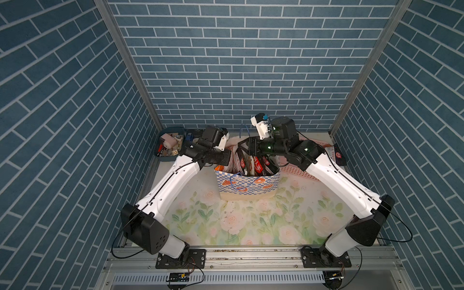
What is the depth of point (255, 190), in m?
0.800
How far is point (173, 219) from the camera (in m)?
0.857
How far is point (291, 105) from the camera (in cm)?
110.5
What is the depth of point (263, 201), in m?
0.923
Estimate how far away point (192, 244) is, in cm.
79.1
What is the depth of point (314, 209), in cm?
90.7
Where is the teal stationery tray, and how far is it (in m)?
(171, 140), 1.108 m
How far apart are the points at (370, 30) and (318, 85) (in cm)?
30.4
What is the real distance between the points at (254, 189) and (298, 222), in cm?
28.4
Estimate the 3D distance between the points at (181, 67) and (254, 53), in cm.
38.4
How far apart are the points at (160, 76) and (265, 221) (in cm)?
92.9
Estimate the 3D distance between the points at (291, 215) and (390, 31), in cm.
94.0
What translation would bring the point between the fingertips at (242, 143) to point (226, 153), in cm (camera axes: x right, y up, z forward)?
-6.2, -3.8, -0.3
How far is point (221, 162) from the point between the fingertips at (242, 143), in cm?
11.1
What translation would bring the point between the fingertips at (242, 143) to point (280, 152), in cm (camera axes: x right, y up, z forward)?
12.3, -3.1, -12.9
